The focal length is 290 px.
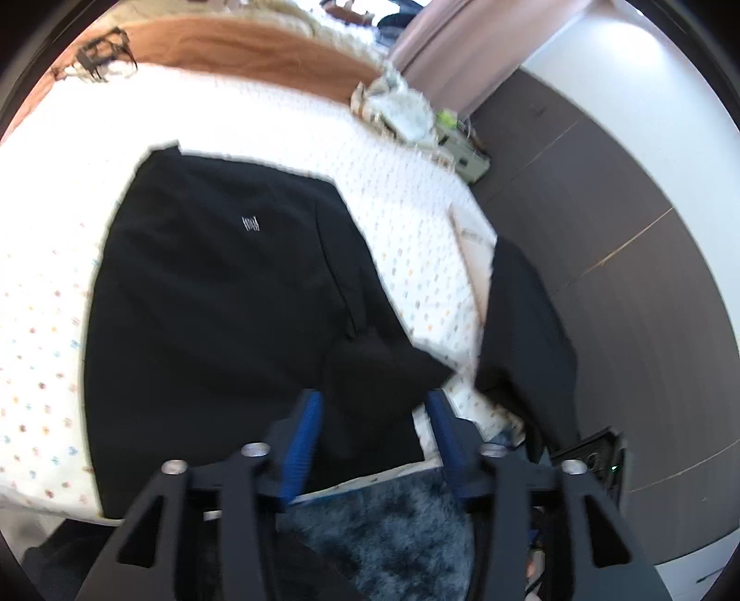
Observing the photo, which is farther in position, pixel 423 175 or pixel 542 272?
pixel 542 272

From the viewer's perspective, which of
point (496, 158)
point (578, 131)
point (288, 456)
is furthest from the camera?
point (496, 158)

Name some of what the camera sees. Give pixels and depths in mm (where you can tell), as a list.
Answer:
- dark floor (624,231)
- black box (596,457): 168 mm
- shaggy grey rug (384,531): 576 mm
- orange blanket (254,46)
- flowered bed sheet (407,185): 558 mm
- large black garment (208,286)

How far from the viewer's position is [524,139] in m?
1.233

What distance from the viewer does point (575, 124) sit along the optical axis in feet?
3.162

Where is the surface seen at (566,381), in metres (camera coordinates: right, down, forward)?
(0.348, 0.108, 0.415)

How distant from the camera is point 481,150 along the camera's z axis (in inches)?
54.61

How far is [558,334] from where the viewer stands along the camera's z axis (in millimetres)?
472

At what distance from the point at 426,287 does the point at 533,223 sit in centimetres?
125.7

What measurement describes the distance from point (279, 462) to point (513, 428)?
1.349ft

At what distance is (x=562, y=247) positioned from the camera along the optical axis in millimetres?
1163

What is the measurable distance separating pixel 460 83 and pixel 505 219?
0.921 metres

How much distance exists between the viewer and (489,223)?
1486 millimetres

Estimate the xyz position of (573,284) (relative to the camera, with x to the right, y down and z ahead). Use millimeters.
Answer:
(984, -178, 1131)

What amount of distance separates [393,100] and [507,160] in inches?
39.39

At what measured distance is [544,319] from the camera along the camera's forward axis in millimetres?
454

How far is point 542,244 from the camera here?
1247 millimetres

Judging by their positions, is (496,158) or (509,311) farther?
(496,158)
